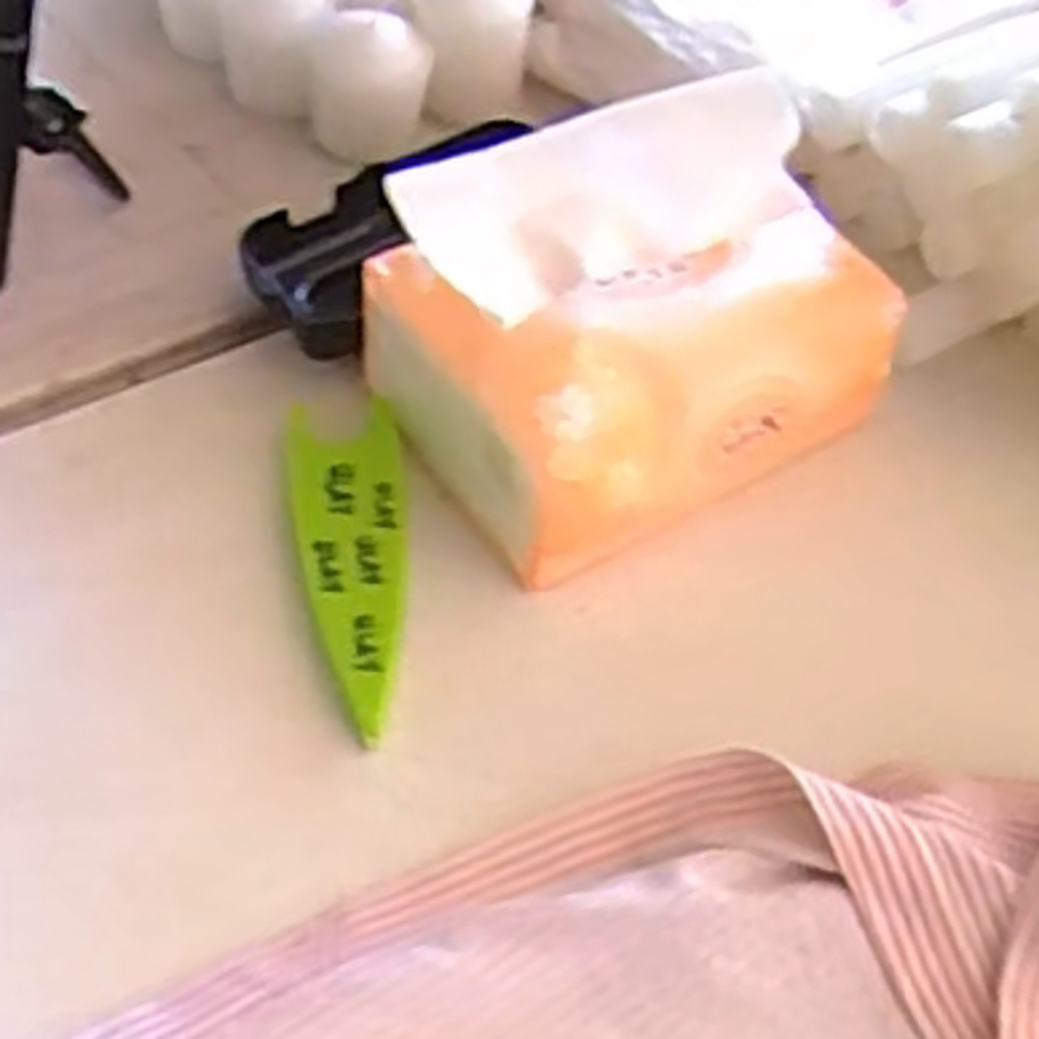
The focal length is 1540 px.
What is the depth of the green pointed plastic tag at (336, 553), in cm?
40.4
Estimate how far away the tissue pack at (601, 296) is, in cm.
42.5
